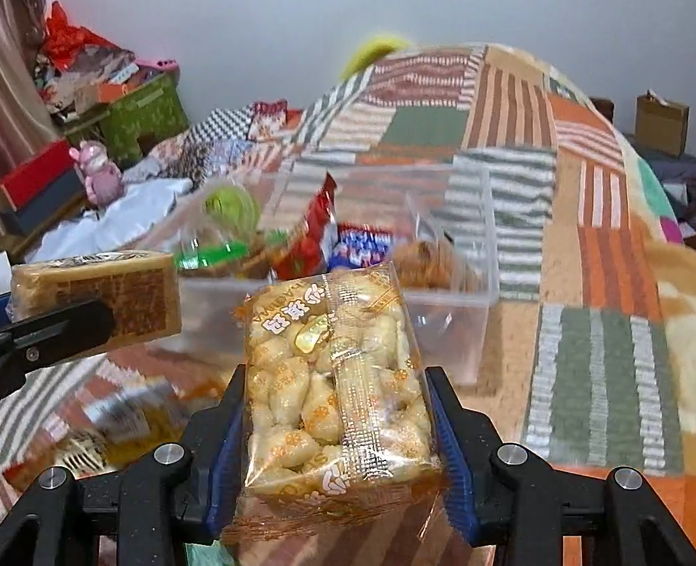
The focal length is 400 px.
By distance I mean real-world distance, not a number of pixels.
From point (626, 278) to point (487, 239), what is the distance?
148mm

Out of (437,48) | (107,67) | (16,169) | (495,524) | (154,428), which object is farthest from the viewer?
(107,67)

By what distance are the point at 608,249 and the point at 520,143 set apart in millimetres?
208

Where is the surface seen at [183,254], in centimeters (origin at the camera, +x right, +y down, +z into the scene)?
(-10.5, -1.8, 24.4)

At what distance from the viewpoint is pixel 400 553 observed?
0.148 m

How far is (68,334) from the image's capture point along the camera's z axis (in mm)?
120

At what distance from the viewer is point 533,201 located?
39.6 centimetres

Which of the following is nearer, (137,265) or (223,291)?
(137,265)

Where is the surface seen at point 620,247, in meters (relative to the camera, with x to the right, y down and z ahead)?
(0.241, -0.030, 0.299)

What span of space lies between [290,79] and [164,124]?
60.0 centimetres

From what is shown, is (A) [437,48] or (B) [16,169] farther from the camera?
(B) [16,169]

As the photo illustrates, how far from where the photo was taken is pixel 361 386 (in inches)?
3.80

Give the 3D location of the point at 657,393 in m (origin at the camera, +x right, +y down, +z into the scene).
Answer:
(0.188, 0.067, 0.186)

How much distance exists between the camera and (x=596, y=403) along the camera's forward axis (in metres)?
0.193

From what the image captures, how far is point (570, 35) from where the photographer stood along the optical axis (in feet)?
3.785

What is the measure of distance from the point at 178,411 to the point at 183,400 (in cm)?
1.9

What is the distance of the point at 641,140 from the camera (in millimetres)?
1102

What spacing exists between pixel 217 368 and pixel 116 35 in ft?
6.852

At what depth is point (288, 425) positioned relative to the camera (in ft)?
0.301

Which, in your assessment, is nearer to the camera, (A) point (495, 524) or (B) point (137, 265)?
(A) point (495, 524)

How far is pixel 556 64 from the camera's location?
125.4 cm

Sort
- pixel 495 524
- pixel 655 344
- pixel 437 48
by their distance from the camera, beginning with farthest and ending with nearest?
pixel 437 48
pixel 655 344
pixel 495 524

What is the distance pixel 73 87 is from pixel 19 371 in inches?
77.57
